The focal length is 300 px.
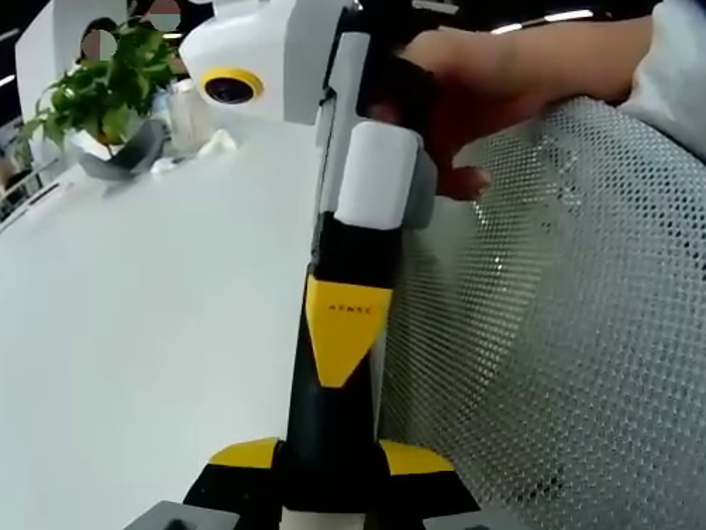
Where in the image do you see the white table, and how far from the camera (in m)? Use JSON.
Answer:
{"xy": [123, 353], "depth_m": 0.144}

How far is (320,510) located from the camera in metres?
0.08

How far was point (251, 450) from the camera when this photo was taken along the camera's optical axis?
83 mm

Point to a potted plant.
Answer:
[107, 85]

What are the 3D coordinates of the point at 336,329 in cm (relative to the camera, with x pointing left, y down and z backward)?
(0.6, 2.1, -9.7)

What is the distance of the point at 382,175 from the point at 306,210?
0.672 ft

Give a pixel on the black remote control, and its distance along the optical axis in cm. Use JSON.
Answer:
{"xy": [327, 417], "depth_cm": 9.3}

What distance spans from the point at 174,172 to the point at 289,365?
1.324ft

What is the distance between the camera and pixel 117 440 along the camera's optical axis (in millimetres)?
99

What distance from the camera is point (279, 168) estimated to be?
372 mm

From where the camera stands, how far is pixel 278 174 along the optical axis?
1.170ft

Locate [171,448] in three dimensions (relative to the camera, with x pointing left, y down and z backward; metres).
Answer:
(0.088, 0.087, -0.104)

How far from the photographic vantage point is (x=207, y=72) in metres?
0.09

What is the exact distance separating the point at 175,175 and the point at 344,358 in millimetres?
426

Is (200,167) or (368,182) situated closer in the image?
(368,182)

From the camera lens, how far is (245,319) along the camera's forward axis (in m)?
0.17

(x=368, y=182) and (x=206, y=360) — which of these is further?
(x=206, y=360)

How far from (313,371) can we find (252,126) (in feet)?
2.16

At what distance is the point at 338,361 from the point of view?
0.10m

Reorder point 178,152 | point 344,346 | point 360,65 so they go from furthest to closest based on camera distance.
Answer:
point 178,152
point 344,346
point 360,65
